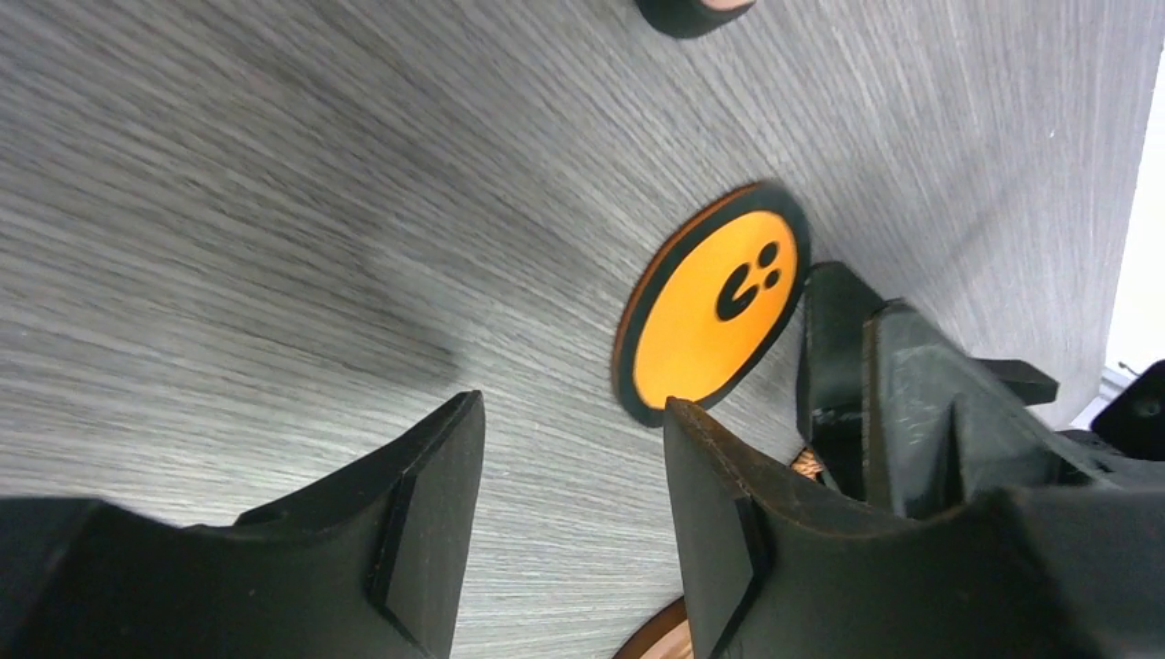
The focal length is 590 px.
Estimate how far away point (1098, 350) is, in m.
0.59
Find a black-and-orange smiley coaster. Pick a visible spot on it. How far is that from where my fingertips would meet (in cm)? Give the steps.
Where the fingertips would meet: pixel (569, 404), depth ≈ 14.9 cm
Black-and-orange smiley coaster: pixel (717, 288), depth ≈ 19.2 cm
Forward = object depth − fingertip depth = 19.2 − 14.9 = 4.3 cm
Right of the fingertips ≈ 4.7 cm
Down from the fingertips ≈ -3.2 cm
Straight-line distance = √(forward² + right² + down²) = √(4.3² + 4.7² + (-3.2)²) = 7.1 cm
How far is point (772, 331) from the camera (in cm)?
22.4
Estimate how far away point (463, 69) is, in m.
0.11
